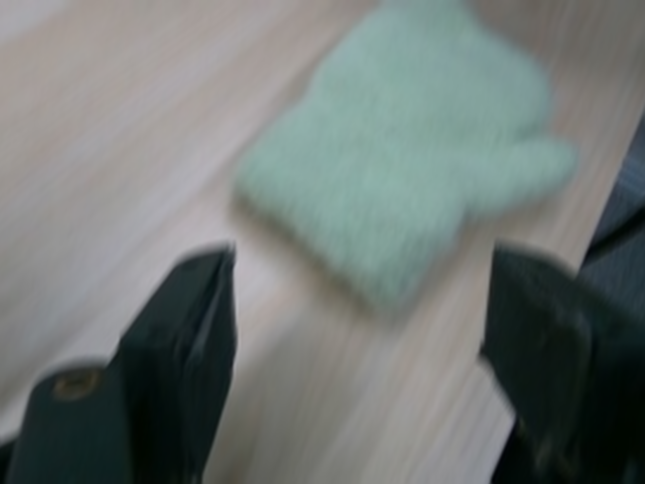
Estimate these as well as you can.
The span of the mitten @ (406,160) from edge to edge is 6.5 centimetres.
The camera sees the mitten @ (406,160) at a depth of 14.5 centimetres.
